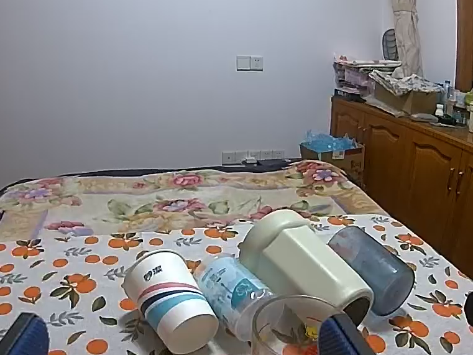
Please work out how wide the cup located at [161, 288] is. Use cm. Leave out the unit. 5.7
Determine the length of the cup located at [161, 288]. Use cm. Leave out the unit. 10.3
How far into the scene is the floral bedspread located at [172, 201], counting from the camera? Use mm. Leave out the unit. 1335
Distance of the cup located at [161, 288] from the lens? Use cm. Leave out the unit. 34.0
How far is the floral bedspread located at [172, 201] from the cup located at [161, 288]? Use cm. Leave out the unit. 100.1
